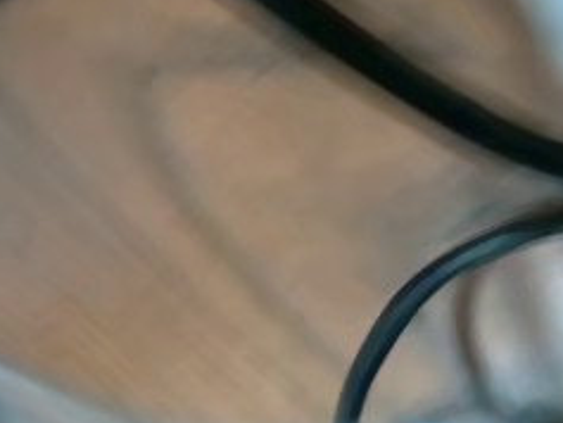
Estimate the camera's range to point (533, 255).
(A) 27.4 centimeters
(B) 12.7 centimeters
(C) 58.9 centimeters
(B) 12.7 centimeters
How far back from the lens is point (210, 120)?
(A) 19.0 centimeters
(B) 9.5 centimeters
(A) 19.0 centimeters
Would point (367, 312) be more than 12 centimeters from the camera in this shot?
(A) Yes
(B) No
(A) Yes
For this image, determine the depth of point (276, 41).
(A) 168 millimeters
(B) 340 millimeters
(A) 168 millimeters
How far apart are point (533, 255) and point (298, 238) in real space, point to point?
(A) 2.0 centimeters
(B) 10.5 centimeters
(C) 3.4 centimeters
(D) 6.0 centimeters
(D) 6.0 centimeters
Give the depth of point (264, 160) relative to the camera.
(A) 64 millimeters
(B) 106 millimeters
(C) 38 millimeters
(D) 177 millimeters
(D) 177 millimeters
